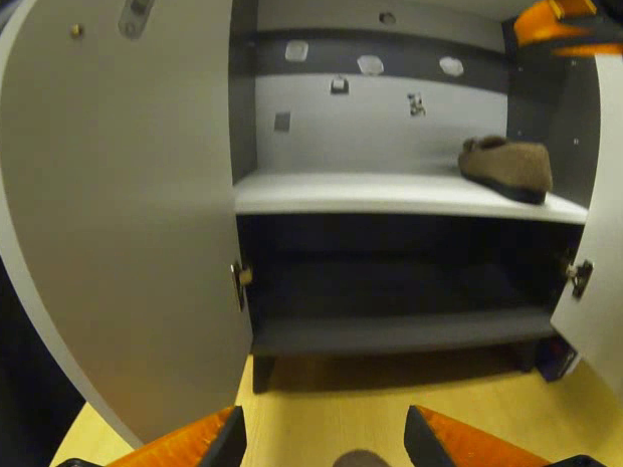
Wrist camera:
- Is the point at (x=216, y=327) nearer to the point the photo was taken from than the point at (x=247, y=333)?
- yes
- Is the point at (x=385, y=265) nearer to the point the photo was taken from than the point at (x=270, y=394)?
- no
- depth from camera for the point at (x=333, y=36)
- around 45.5cm
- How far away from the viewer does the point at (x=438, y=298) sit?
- around 46.2cm
